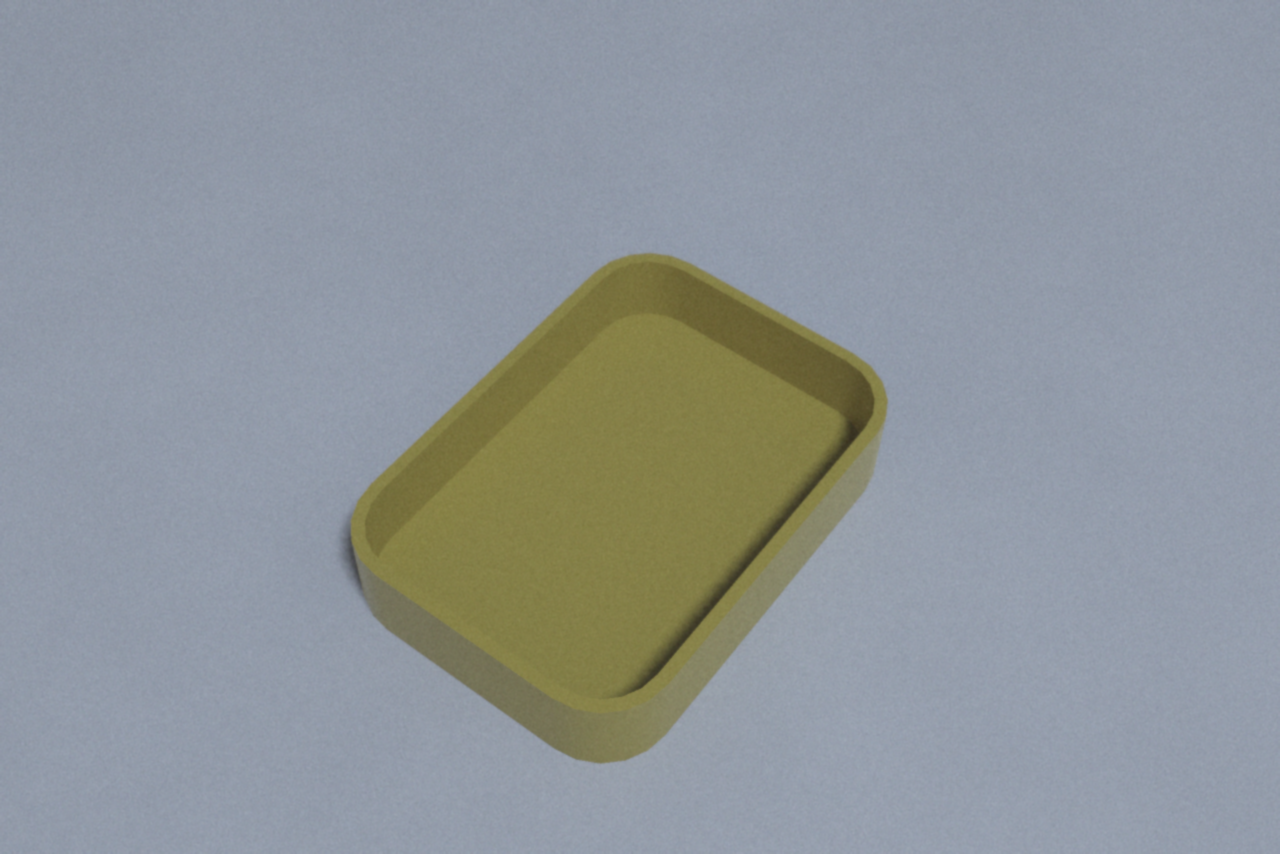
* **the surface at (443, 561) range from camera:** 286mm
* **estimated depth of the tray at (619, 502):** 294mm
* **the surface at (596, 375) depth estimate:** 313mm
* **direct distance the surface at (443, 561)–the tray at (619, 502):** 34mm
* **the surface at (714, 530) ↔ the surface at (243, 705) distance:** 88mm
